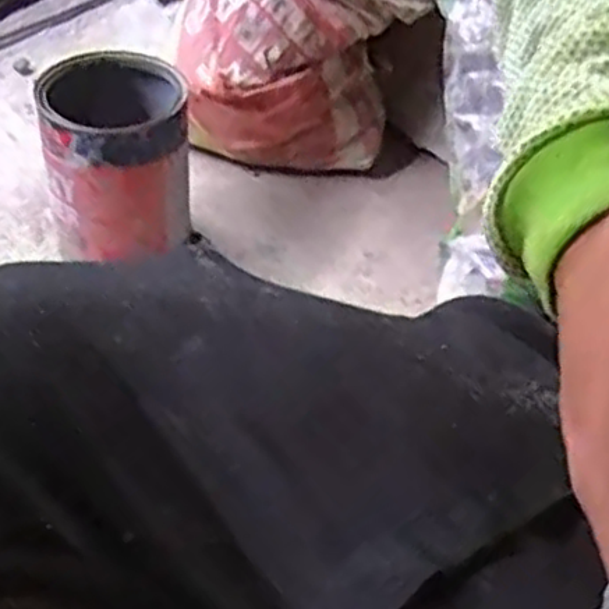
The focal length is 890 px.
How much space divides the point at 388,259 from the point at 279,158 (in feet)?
0.645

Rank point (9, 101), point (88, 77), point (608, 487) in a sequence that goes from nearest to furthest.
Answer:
point (608, 487) < point (88, 77) < point (9, 101)

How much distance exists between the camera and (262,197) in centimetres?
114.4

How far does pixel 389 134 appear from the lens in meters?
1.205

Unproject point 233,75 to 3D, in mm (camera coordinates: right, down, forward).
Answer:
(-86, -273, 1079)

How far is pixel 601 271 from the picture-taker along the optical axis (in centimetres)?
24.3

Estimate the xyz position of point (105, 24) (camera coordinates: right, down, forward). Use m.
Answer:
(-0.328, -0.458, 1.472)

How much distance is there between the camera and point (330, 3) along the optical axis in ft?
3.504

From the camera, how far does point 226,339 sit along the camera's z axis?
368mm

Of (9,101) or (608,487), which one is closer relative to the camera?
(608,487)

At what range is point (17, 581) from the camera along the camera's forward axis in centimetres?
34.2

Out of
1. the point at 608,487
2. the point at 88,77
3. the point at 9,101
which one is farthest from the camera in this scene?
the point at 9,101

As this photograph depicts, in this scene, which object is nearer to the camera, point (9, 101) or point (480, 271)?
point (480, 271)

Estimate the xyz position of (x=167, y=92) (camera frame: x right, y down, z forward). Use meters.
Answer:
(-0.144, -0.221, 0.942)

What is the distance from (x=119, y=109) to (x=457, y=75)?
359 millimetres

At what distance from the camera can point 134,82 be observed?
3.105 ft

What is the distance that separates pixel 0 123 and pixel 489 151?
2.261ft

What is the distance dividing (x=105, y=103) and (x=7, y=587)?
665 millimetres

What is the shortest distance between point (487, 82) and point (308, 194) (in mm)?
300

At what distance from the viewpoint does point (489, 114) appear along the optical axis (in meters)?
0.956

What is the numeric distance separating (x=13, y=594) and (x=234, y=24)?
852 mm

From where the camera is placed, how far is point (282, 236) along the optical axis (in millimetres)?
1095

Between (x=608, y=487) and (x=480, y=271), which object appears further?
(x=480, y=271)
